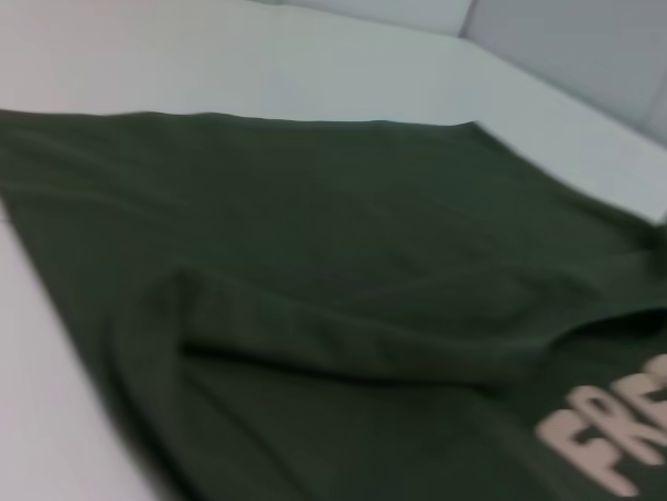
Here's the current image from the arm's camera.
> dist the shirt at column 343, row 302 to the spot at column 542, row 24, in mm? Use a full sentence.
Measured point to point, the shirt at column 343, row 302 and the spot at column 542, row 24 are 871 millimetres apart.
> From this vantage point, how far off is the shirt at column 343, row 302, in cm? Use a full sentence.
The shirt at column 343, row 302 appears at a camera distance of 36.5 centimetres.
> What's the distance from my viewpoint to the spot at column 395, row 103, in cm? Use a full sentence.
The spot at column 395, row 103 lies at roughly 73.4 centimetres from the camera.
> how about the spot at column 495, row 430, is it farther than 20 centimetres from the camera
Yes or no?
Yes.
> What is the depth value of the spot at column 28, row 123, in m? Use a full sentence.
Relative to the camera, the spot at column 28, row 123 sits at a depth of 0.434 metres.
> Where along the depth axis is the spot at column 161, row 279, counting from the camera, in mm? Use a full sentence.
In this image, the depth of the spot at column 161, row 279 is roughly 329 millimetres.
